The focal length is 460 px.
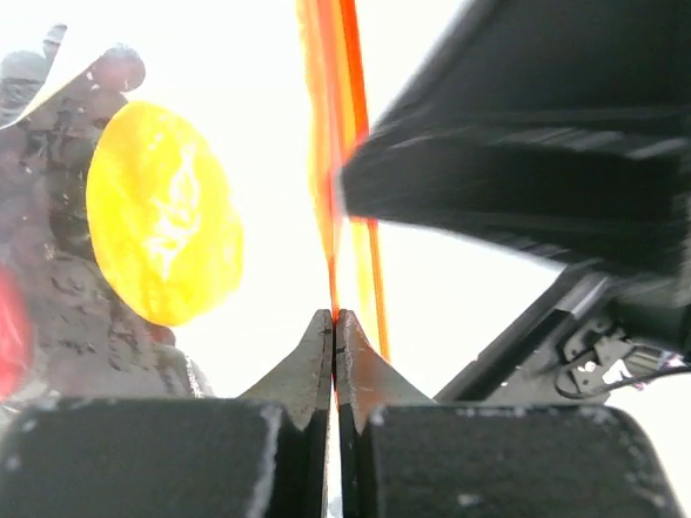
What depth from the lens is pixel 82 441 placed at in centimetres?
3.2

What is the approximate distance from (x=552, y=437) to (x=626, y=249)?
0.181 ft

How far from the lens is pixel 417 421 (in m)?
0.033

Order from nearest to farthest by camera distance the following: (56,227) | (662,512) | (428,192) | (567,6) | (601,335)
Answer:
(662,512), (567,6), (428,192), (56,227), (601,335)

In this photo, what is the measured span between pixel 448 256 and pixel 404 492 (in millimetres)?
328

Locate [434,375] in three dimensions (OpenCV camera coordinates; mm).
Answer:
(69, 91, 360)

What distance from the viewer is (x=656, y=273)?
0.073 metres

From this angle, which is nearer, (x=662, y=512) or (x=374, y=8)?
(x=662, y=512)

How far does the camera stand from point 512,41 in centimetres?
7.6

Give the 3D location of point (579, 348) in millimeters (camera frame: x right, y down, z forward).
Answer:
(220, 83, 429)

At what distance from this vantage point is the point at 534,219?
85mm

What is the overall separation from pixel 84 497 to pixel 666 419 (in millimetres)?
661

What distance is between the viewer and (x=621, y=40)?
0.068m

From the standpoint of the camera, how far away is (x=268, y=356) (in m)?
0.287

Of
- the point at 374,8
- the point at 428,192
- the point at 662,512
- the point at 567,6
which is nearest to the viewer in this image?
the point at 662,512

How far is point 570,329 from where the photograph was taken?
0.430 meters

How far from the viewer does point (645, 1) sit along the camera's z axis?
6.5 centimetres

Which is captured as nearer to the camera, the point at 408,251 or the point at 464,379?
the point at 408,251

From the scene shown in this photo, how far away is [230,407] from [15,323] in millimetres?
233

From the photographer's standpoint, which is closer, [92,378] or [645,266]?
[645,266]

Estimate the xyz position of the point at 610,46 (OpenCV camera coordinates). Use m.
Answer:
(0.040, -0.032, 0.069)

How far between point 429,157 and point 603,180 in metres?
0.032

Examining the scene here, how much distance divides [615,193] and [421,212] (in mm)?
36
